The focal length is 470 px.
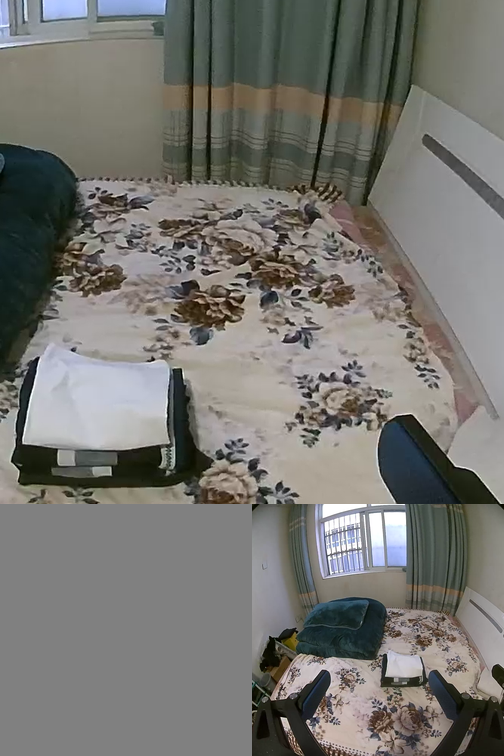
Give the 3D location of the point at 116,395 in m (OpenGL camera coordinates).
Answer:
(-0.205, -0.220, -0.669)

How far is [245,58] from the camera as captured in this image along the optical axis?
4.913 ft

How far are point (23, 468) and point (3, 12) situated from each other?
5.648 feet

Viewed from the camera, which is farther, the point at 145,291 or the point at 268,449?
the point at 145,291

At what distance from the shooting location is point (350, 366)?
93.9 cm

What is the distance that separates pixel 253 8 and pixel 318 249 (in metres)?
0.825

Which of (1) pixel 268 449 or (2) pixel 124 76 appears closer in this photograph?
(1) pixel 268 449

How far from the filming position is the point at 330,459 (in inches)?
29.61

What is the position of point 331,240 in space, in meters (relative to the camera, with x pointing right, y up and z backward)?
(0.227, 0.033, -1.325)

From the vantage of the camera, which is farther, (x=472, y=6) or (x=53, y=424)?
(x=472, y=6)

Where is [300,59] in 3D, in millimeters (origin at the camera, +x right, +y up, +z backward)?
(179, 660, -1507)

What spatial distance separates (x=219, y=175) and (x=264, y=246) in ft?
1.744

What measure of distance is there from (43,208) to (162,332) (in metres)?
0.456

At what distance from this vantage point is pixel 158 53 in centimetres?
150.5

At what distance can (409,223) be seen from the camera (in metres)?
1.421

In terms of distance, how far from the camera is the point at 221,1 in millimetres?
1357

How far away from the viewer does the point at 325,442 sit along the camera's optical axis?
78.0 centimetres

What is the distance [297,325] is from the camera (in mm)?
1024

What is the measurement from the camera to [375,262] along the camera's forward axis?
127.1 cm

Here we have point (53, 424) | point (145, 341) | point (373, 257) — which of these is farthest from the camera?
point (373, 257)

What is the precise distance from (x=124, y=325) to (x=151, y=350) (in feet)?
0.310

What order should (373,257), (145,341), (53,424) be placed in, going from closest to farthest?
1. (53,424)
2. (145,341)
3. (373,257)

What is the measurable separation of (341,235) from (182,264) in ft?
1.598
